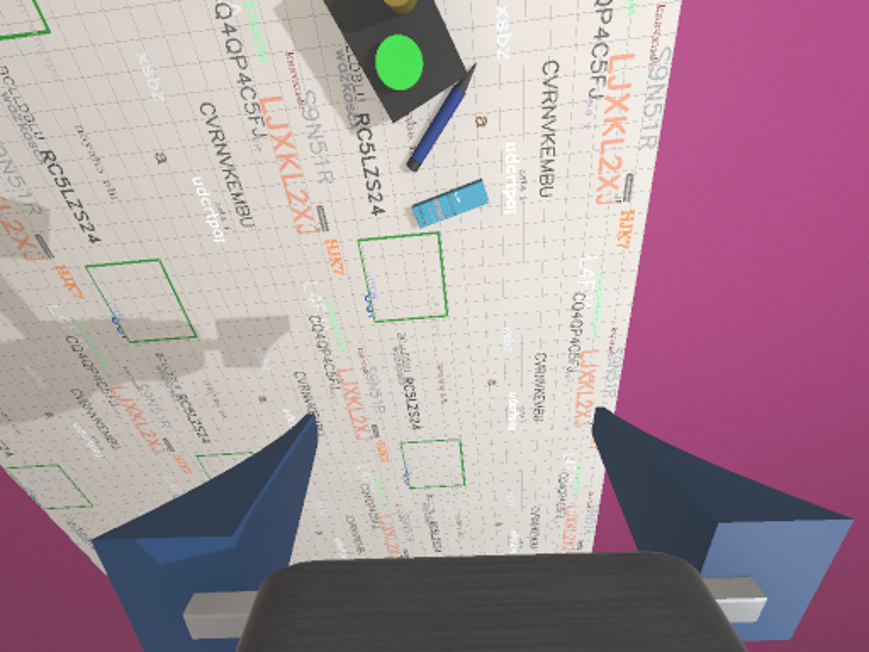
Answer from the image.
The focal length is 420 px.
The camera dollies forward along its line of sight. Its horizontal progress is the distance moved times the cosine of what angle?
58°.

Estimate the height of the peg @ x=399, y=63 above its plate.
1.2cm.

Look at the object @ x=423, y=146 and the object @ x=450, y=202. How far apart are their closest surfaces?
2.6cm.

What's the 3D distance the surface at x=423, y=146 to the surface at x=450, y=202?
5.0cm.

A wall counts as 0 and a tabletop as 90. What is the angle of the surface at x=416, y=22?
90°.

